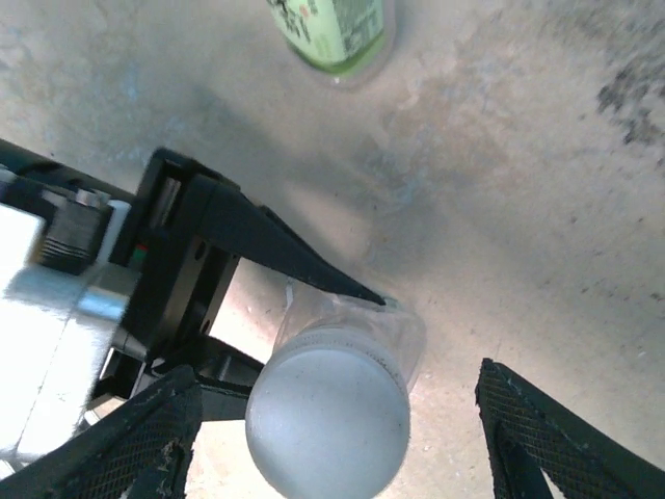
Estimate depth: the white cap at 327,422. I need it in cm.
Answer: 9.4cm.
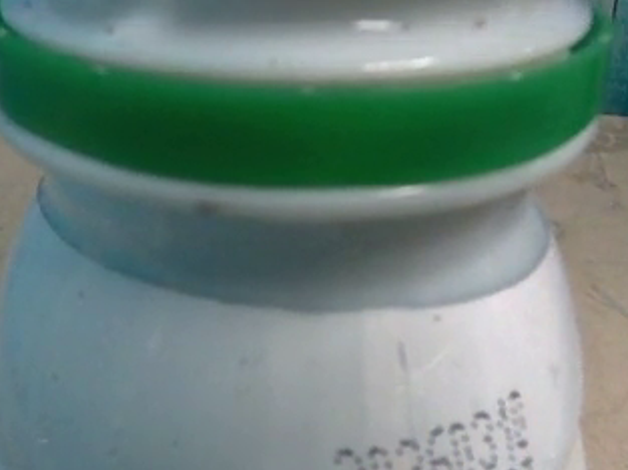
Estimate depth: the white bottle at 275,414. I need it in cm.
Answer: 5.3cm.
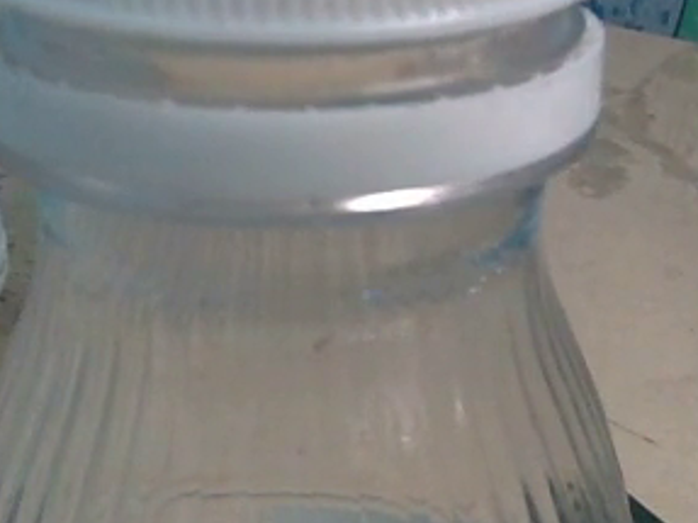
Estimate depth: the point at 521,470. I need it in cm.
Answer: 7.3cm.
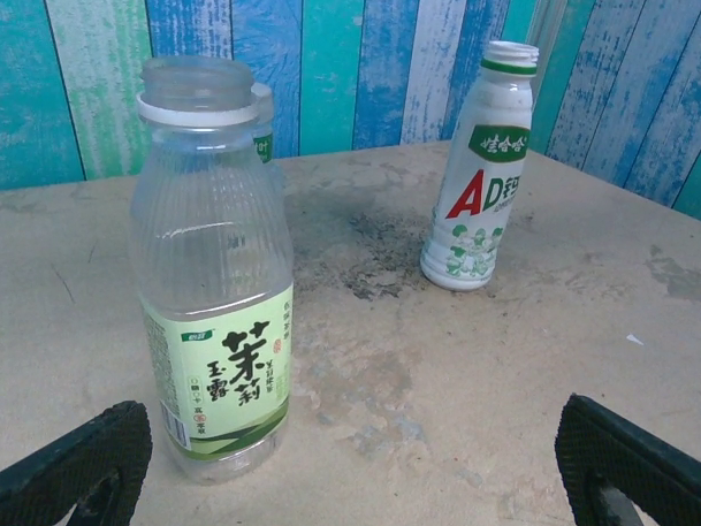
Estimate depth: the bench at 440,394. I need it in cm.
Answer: 30.1cm.
